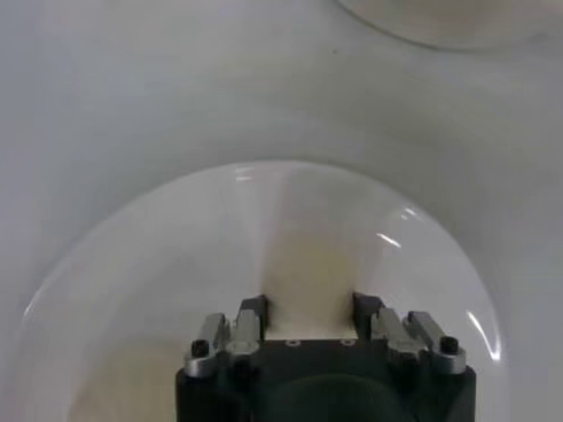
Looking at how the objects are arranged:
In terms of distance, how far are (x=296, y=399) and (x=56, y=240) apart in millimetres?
183

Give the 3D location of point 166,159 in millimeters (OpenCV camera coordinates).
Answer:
(-72, -32, 240)

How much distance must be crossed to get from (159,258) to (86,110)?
0.101 metres

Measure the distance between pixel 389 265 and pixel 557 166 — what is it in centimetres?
16.0

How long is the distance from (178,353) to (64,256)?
0.091 m

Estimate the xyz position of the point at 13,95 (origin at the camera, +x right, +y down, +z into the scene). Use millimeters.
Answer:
(-158, -68, 227)

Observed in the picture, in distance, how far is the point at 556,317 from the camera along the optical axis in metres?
0.281

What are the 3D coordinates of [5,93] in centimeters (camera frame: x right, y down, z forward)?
(-16.3, -6.9, 22.7)

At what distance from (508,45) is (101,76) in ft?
0.933

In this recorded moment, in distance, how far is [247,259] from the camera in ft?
0.780

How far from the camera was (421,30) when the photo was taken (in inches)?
10.17

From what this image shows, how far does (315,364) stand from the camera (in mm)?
146

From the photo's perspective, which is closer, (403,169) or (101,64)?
(101,64)

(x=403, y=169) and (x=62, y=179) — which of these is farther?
(x=403, y=169)

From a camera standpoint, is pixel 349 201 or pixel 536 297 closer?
pixel 349 201

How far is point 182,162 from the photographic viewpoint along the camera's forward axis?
241 mm

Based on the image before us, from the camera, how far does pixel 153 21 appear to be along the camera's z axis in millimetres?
238

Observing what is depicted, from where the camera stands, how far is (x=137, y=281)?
0.741 feet

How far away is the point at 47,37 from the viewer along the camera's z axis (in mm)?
230

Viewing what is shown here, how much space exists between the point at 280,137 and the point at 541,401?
0.283 metres

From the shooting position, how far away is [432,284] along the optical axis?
24.9 centimetres
